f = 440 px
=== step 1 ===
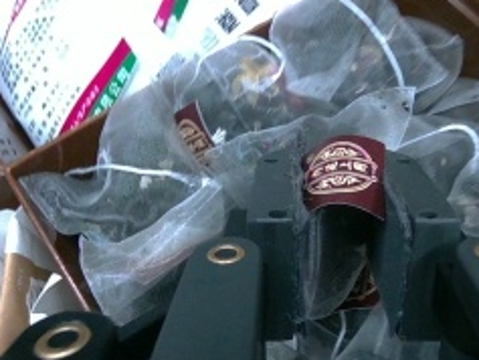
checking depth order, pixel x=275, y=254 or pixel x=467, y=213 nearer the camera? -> Pixel x=275, y=254
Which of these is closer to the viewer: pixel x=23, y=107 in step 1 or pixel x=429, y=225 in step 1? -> Pixel x=429, y=225 in step 1
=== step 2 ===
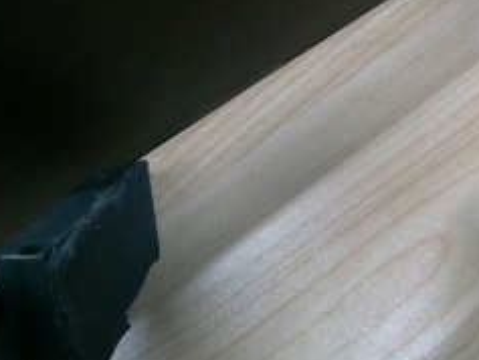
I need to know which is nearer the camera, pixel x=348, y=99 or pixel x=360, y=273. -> Pixel x=360, y=273
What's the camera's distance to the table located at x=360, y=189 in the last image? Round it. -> Approximately 10 centimeters
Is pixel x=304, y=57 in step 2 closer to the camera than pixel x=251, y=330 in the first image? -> No
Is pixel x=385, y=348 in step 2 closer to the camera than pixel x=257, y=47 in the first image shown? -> Yes
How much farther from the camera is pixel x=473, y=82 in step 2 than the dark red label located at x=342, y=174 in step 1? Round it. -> 2 centimeters
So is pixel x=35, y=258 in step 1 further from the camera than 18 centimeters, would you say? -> No
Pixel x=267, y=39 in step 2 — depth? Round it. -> Approximately 11 centimeters
